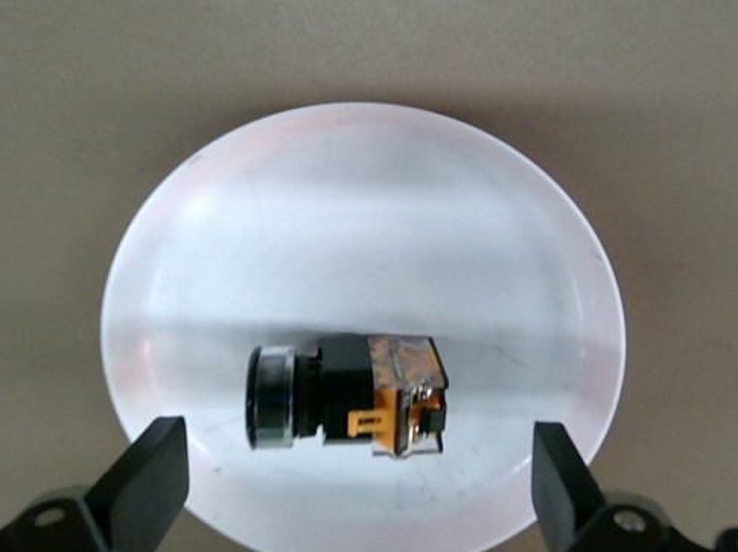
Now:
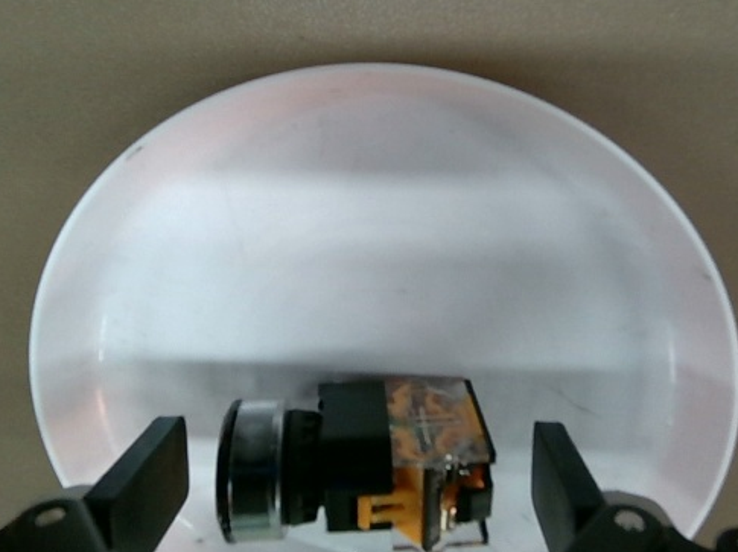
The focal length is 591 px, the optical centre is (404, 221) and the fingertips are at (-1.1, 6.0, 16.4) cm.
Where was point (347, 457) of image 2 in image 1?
[341, 384]
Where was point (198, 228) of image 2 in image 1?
[230, 219]
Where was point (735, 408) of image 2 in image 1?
[622, 355]
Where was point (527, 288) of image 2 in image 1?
[475, 267]
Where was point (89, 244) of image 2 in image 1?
[151, 228]
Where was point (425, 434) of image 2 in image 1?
[398, 370]
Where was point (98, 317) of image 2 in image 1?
[149, 286]
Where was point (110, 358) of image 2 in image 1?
[156, 317]
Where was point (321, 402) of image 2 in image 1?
[320, 350]
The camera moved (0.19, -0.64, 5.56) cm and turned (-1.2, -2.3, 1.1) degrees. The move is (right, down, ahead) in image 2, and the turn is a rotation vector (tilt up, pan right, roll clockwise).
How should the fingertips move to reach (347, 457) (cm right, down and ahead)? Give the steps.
Match in image 1: (341, 384)
Lens distortion: small
Without the rotation = (341, 384) rotated by (1.2, 2.3, -1.1) degrees = (368, 371)
Parallax in y = 371 − 457 = -86 px
Pixels from centre = 371 − 221 = 150 px
Depth = (focal length × move down − pixels from centre × move ahead) / parallax = (591 × (-0.64) − 150 × 5.56) / (-86) = (-378.24 − 834) / (-86) = -1212.24 / (-86) = 14.1 cm
Right of the camera = (x − centre x) × depth / focal length = (347 − 404) × 14.1 / 591 = -1.4 cm
Down from the camera = (y − centre y) × depth / focal length = (457 − 221) × 14.1 / 591 = 5.6 cm
From the fingertips = (right, down, depth) − fingertips = (-1.4, 5.6, 14.1) − (-1.1, 6.0, 16.4) = (-0.3, -0.4, -2.3) cm
Between the fingers? yes
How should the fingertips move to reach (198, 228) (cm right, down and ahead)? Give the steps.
Match in image 1: (230, 219)
Lens distortion: small
Without the rotation = (230, 219) rotated by (1.2, 2.3, -1.1) degrees = (255, 210)
Parallax in x = 255 − 198 = 57 px
Pixels from centre = 255 − 404 = -149 px
Depth = (focal length × move right − pixels from centre × move ahead) / parallax = (591 × 0.19 − (-149) × 5.56) / 57 = (112.29 − (-828.44)) / 57 = 940.73 / 57 = 16.5 cm
Right of the camera = (x − centre x) × depth / focal length = (198 − 404) × 16.5 / 591 = -5.8 cm
Down from the camera = (y − centre y) × depth / focal length = (228 − 221) × 16.5 / 591 = 0.2 cm
From the fingertips = (right, down, depth) − fingertips = (-5.8, 0.2, 16.5) − (-1.1, 6.0, 16.4) = (-4.7, -5.8, 0.1) cm
Between the fingers? no
